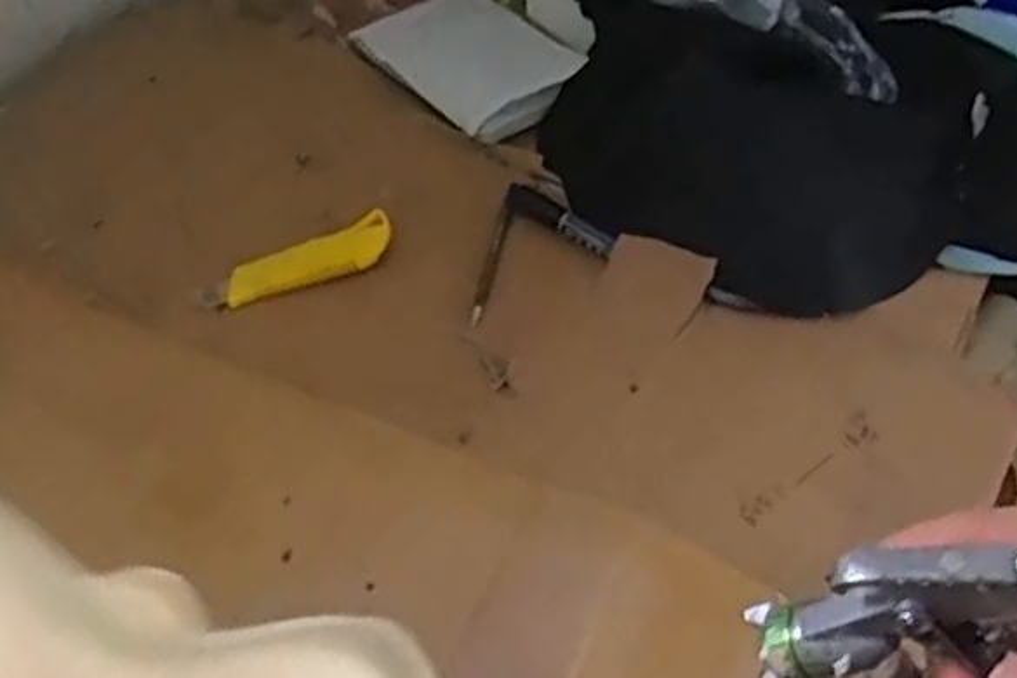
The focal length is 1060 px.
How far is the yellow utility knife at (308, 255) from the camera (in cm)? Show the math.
Opposite edges: (203, 306), (393, 227)
Physical span across the line of sight: about 15.6 cm
Span in pixels = sqrt((393 - 203)^2 + (306 - 227)^2) = 206 px
Distance from the camera = focal length * physical span / span in pixels = 1060 * 15.6 / 206 = 80.3 cm
